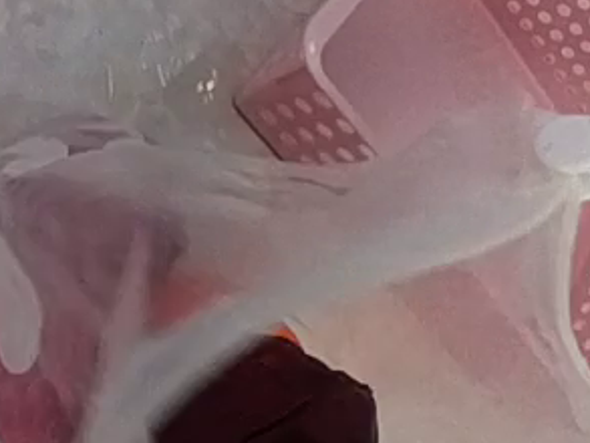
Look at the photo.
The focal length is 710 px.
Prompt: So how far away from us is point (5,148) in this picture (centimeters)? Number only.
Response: 28.6

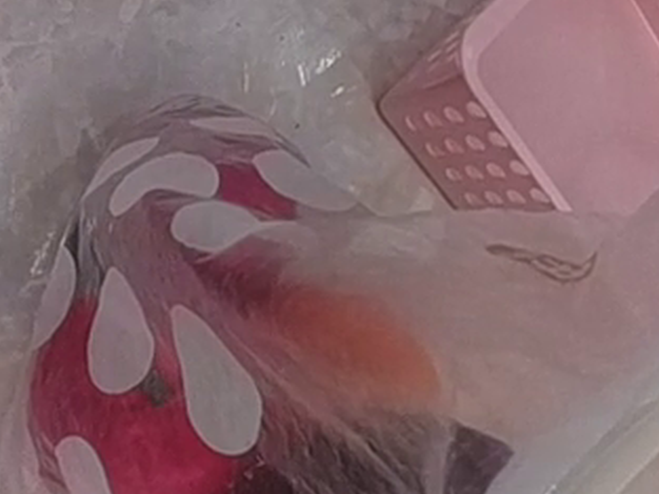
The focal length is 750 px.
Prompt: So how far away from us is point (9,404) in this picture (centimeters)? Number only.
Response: 26.4

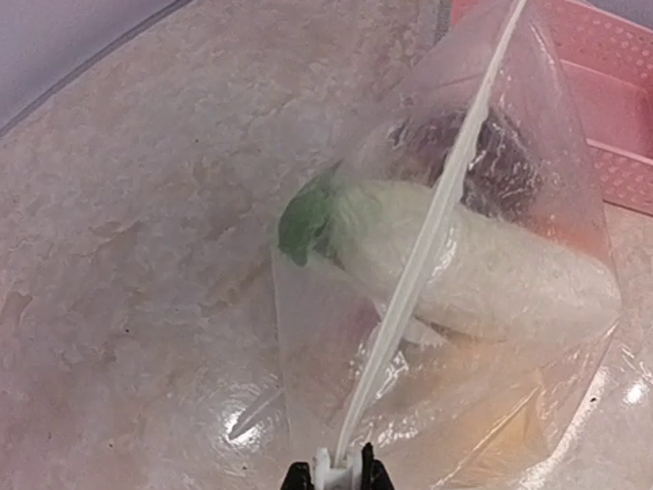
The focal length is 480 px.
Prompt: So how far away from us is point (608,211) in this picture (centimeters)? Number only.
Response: 40.9

